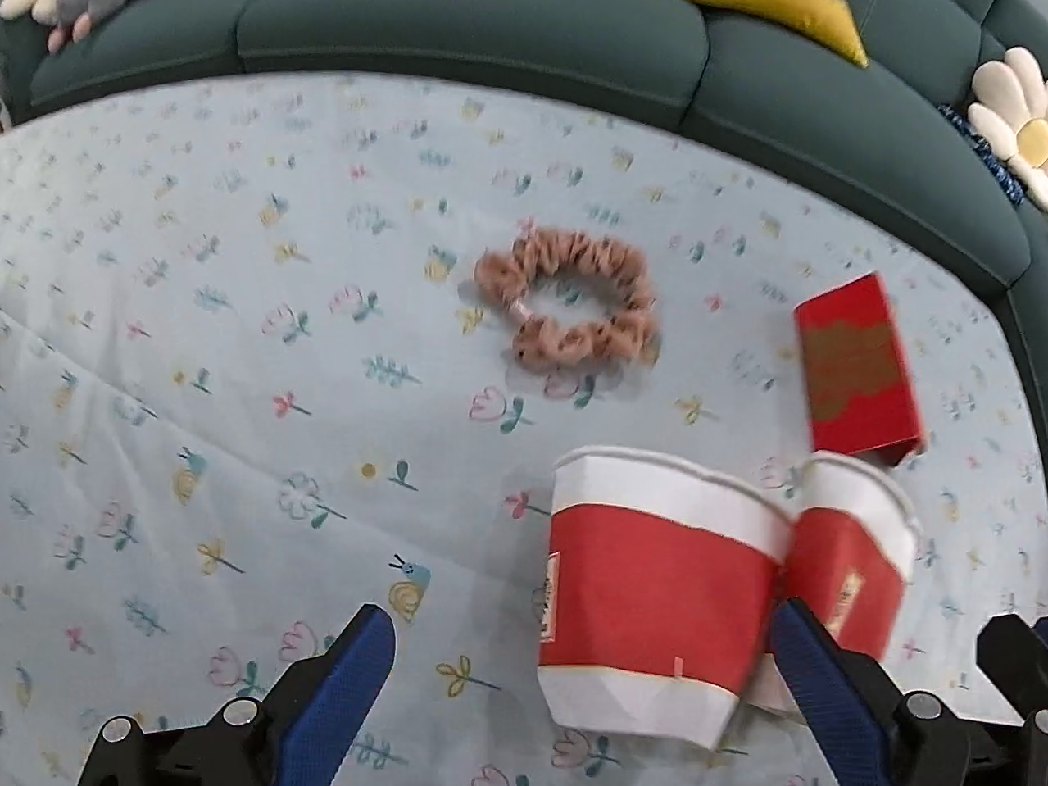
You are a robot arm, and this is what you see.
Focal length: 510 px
The position of the small brownish scrunchie located at (542, 252), relative to the squashed red-and-white paper cup located at (665, 552) in the camera's left/right, up/down and forward/back directions, is 4.1 cm left, 11.6 cm up and 5.7 cm forward.
The vertical direction in the picture that takes the red packet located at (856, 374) to the small brownish scrunchie is up.
In the photo, the small brownish scrunchie appears, relative to the red packet, more to the left.
